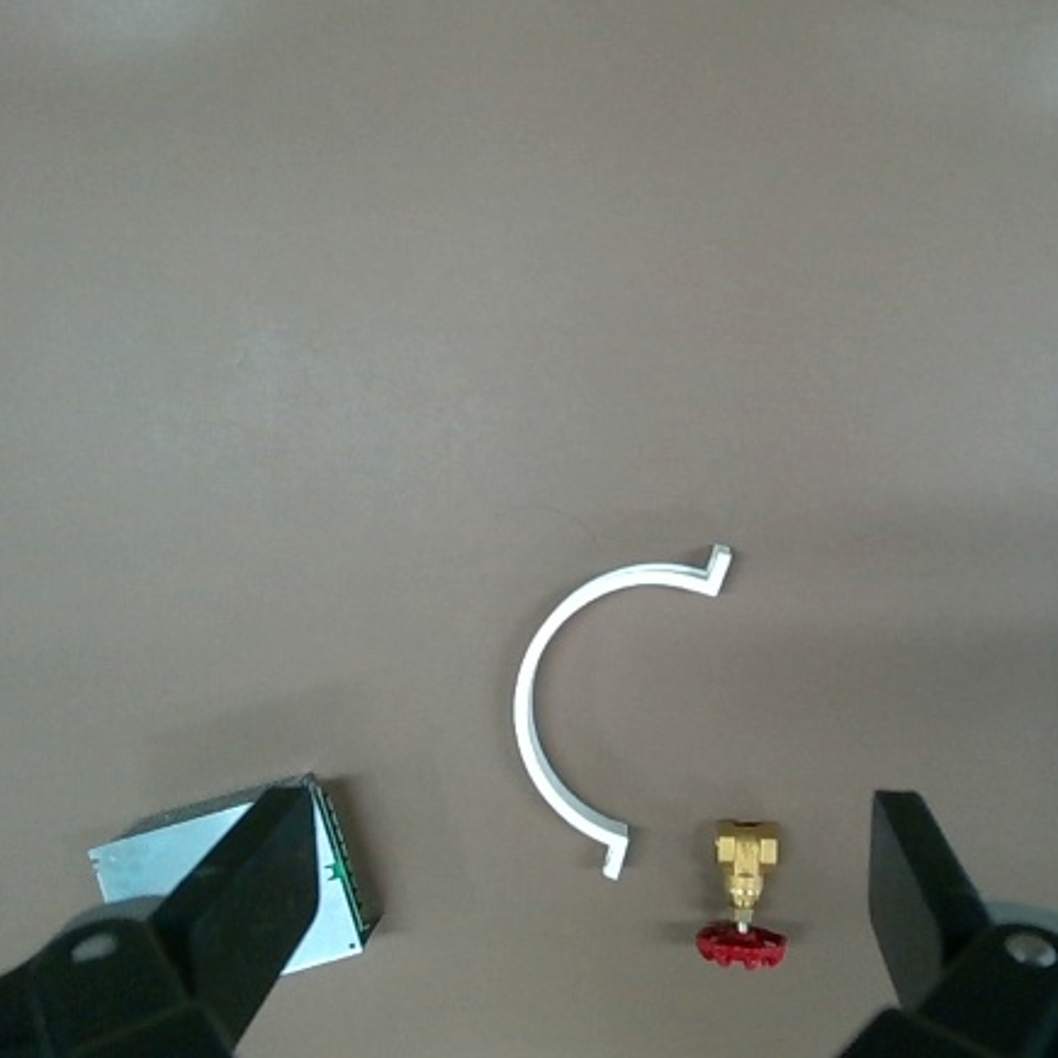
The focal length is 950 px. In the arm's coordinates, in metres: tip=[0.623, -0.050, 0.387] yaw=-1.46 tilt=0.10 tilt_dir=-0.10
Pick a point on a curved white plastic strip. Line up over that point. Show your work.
Curved white plastic strip: at (701, 582)
Going straight down, the gripper lands at: (623, 599)
Gap right in the picture ≈ 0.045 m
Gap up in the picture ≈ 0.010 m
Picture right, in the arm's axes = (cos(yaw), sin(yaw)) = (cos(-1.46), sin(-1.46)) = (0.111, -0.994)
Picture up, in the arm's axes = (-sin(yaw), cos(yaw)) = (0.994, 0.111)
Move = gap right * picture right + gap up * picture up = 0.045 * (0.111, -0.994) + 0.010 * (0.994, 0.111) = (0.015, -0.044) m
Target = tip + move = (0.623, -0.050) + (0.015, -0.044) = (0.638, -0.094) m
Length of the move = sqrt(0.015^2 + (-0.044)^2) = 0.046 m
Lined up already (within 0.02 m)? 0.046 >= 0.02, so no
